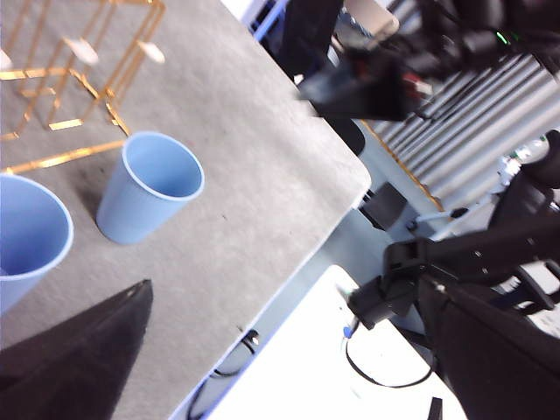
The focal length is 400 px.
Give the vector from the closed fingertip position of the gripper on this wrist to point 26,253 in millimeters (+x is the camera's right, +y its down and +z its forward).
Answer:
(-209, 8, 188)

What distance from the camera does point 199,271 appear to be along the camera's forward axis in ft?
1.537

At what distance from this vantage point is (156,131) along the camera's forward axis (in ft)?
1.819

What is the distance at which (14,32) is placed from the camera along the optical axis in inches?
19.16

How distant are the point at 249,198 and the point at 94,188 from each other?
0.226 meters

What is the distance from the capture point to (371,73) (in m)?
0.361

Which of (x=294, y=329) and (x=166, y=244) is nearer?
(x=166, y=244)

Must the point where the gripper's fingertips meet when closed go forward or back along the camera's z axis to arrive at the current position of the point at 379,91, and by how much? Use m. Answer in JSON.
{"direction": "forward", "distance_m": 0.229}

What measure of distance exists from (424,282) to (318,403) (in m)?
0.423

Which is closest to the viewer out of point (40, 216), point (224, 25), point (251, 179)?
point (40, 216)

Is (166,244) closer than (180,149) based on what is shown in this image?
No

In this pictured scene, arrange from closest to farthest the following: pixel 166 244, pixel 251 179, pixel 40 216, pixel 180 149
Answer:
pixel 40 216 → pixel 180 149 → pixel 166 244 → pixel 251 179

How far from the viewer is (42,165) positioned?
0.416 metres

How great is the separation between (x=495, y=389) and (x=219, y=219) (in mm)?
487

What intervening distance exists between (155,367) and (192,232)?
0.411 meters

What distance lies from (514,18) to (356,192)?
1.632ft

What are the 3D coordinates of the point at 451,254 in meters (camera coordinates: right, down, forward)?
(0.209, 0.055, 0.504)

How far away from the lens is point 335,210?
744 mm

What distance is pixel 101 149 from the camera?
0.477m

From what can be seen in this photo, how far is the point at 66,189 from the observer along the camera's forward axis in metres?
0.419

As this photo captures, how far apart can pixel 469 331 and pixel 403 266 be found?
1.533ft

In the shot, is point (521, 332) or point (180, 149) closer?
point (521, 332)

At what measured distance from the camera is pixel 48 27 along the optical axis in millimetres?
533

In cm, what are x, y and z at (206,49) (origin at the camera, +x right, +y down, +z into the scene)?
(-15.3, -31.1, 76.9)

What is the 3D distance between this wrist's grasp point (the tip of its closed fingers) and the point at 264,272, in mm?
408

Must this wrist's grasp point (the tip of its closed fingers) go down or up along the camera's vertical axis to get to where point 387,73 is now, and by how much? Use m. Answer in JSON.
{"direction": "up", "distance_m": 0.149}

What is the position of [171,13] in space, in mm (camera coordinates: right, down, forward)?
(-218, -375, 759)
